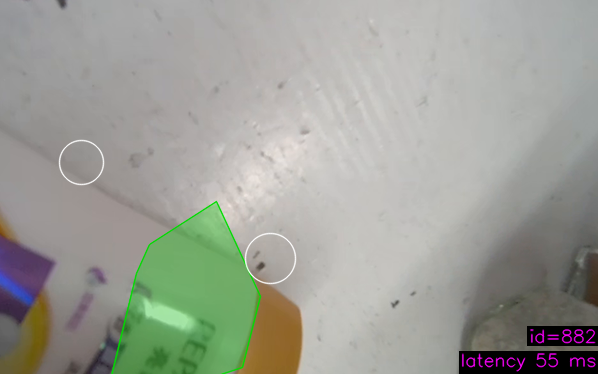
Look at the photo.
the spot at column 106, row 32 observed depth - 3.0 inches.
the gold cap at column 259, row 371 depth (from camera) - 3.3 inches.
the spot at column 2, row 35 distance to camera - 2.6 inches.
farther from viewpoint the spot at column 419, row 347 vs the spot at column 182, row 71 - The spot at column 419, row 347.
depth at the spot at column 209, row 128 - 3.6 inches.
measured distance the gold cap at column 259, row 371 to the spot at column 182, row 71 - 2.3 inches.
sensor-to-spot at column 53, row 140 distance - 2.9 inches.
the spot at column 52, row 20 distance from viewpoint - 2.8 inches.
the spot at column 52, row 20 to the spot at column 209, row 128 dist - 1.4 inches.
